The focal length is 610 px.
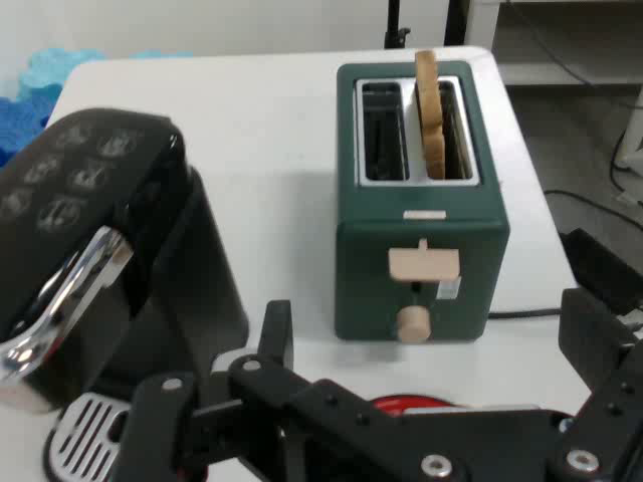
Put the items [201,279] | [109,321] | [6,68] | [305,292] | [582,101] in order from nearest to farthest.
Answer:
[109,321] < [201,279] < [305,292] < [6,68] < [582,101]

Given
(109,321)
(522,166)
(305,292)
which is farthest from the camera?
(522,166)

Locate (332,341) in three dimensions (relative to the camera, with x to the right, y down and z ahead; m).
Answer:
(0.009, 0.096, 0.571)

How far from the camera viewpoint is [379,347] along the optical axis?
0.561 m

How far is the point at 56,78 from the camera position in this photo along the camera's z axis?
111.5cm

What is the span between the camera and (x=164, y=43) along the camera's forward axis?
1264 mm

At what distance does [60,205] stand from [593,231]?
1257 mm

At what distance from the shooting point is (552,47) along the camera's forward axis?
1535 millimetres

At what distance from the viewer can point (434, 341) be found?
1.845ft

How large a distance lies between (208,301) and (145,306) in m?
0.073

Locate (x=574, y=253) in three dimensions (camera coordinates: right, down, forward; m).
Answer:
(0.526, 0.028, 1.279)

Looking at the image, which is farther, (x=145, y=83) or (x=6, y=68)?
(x=6, y=68)

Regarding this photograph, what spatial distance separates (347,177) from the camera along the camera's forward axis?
47.9cm

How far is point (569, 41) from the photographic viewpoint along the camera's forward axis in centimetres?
155.0

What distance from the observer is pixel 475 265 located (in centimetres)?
45.5

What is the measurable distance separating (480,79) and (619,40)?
91.3cm

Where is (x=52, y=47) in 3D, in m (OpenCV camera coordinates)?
(-0.529, -0.379, 1.206)

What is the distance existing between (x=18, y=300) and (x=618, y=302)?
45.27 inches

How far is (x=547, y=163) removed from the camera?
1.516m

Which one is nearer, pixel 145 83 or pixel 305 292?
pixel 305 292

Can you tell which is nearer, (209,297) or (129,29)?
(209,297)

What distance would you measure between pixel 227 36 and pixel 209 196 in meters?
0.649

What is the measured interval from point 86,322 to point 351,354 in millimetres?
285
